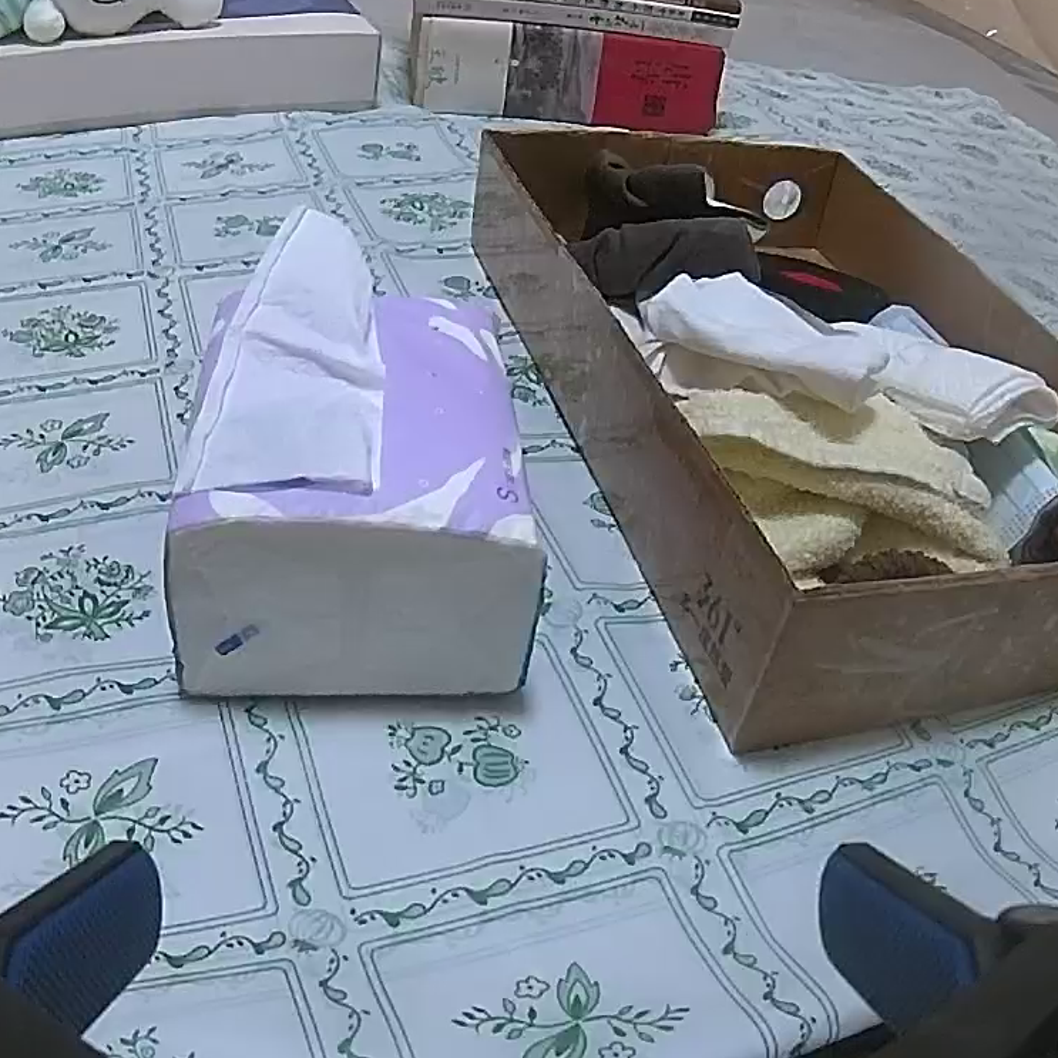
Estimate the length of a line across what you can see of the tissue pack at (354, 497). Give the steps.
Real size ≈ 9.1 cm
Opposite edges: (175, 499), (528, 496)
Size in the image = √((528 - 175)² + (499 - 496)²) = 353 px
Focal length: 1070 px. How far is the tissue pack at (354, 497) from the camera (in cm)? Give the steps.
Distance = focal length · real size / size in the image = 1070 · 9.1 / 353 = 27.6 cm
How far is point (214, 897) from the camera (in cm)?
25.5
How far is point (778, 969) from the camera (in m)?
0.254
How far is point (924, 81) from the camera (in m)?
1.046
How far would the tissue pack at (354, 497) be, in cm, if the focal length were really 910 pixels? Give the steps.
Distance = focal length · real size / size in the image = 910 · 9.1 / 353 = 23.5 cm
